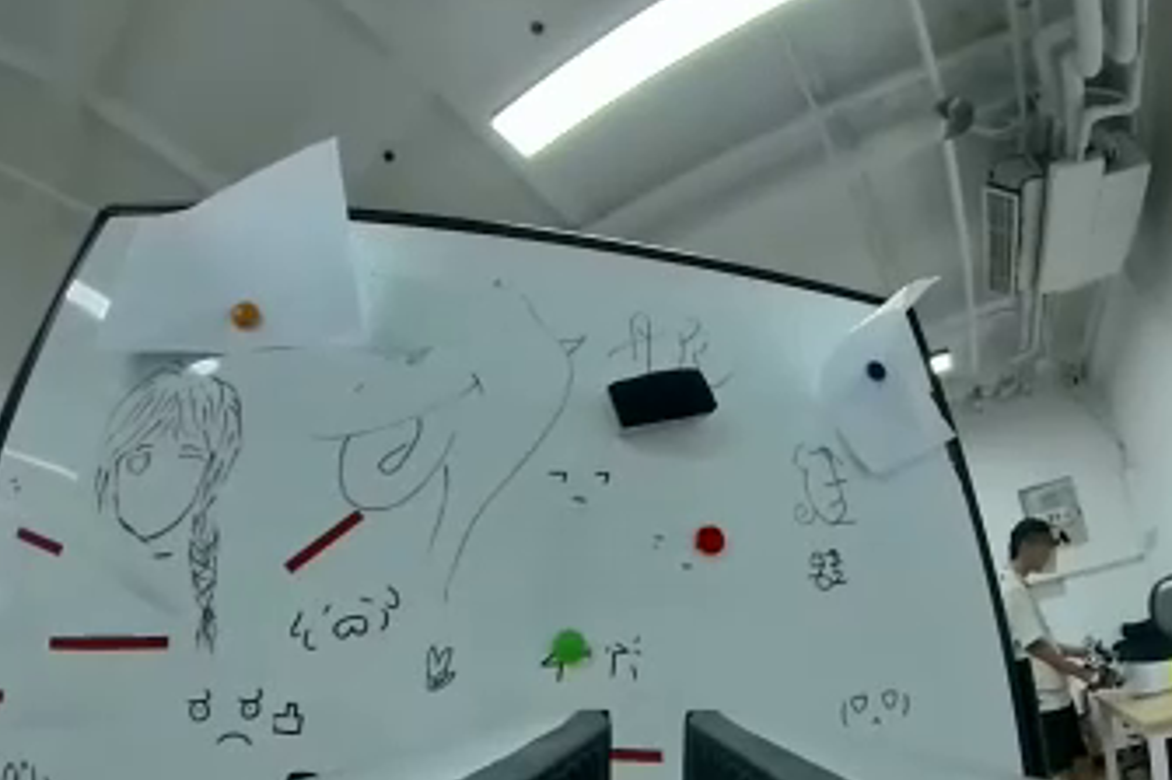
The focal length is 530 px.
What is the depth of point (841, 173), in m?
2.352
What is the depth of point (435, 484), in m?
0.475
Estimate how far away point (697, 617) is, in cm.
49.9
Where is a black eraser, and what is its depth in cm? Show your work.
Location: (648, 400)
Edges: (616, 405), (712, 388)
Size in the image = √((712 - 616)² + (405 - 388)²) = 97 px
True size ≈ 10.8 cm
Distance = focal length × true size / size in the image = 530 × 10.8 / 97 = 59.0 cm
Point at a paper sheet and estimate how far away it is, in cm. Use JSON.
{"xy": [890, 417], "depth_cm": 69.2}
